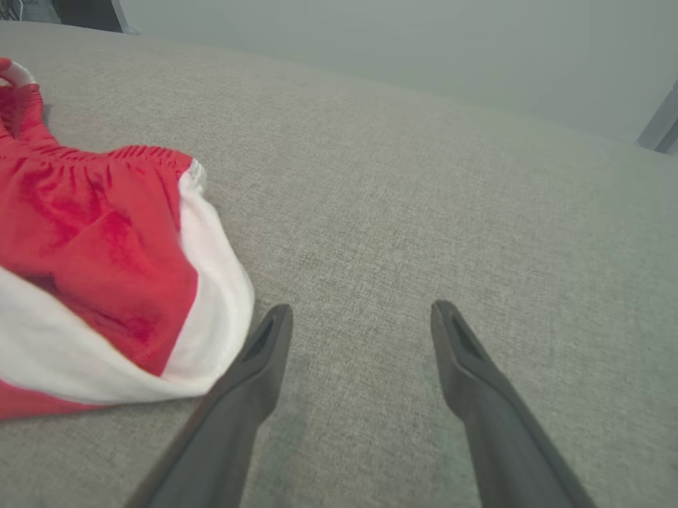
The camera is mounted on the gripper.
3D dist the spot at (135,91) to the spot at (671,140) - 64.2 cm
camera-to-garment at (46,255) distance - 11.6 cm
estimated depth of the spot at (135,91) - 26.1 cm
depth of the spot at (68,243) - 11.8 cm
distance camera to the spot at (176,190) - 13.6 cm
